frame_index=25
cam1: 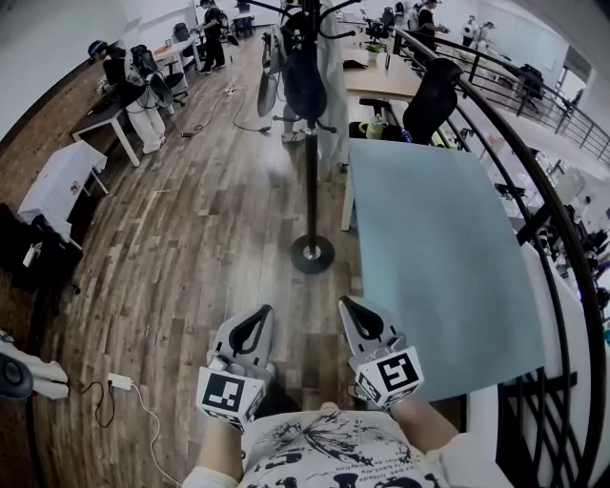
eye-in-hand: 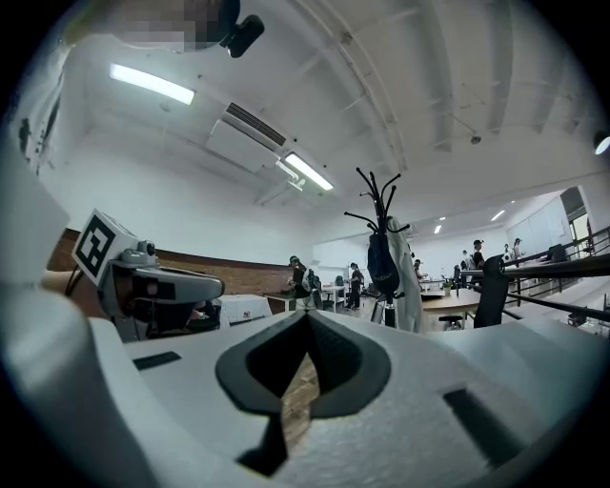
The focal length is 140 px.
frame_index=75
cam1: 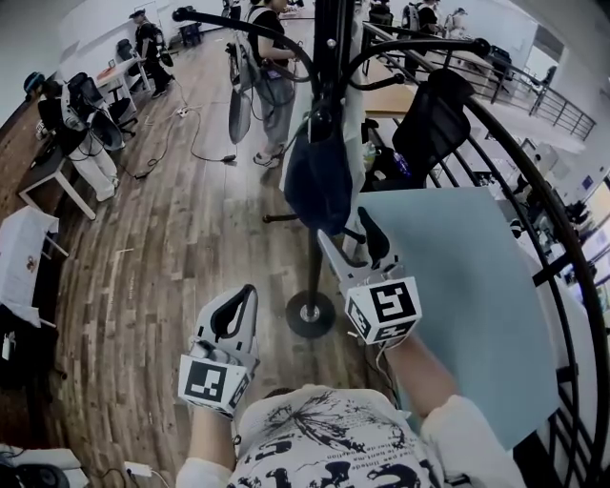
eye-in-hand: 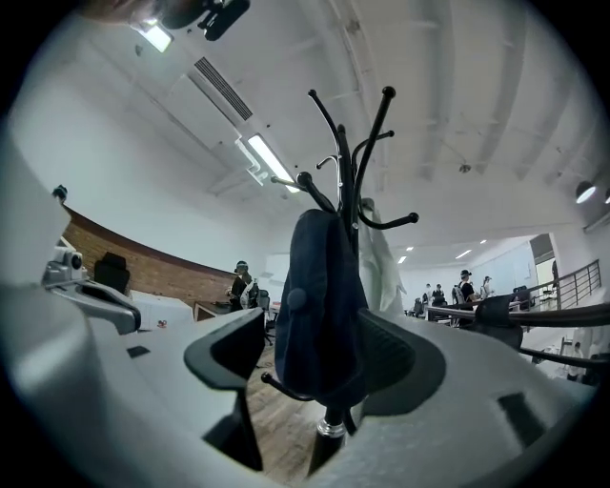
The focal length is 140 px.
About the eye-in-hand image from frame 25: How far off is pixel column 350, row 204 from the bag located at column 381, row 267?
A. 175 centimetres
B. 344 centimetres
B
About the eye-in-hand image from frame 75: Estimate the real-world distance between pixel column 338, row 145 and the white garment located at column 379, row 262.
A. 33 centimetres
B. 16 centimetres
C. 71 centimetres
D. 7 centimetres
A
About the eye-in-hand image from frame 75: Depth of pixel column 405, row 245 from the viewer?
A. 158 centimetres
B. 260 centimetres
B
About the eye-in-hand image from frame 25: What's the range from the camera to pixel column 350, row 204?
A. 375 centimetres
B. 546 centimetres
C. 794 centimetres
A
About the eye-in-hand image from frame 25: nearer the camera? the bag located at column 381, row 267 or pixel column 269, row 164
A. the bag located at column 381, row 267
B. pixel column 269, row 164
A
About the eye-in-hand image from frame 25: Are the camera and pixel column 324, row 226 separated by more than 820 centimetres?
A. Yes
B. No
B
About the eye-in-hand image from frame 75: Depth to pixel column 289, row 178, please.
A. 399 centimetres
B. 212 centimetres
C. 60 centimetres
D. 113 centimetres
B
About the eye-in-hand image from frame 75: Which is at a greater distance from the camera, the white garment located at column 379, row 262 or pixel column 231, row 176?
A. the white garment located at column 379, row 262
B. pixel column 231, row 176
B
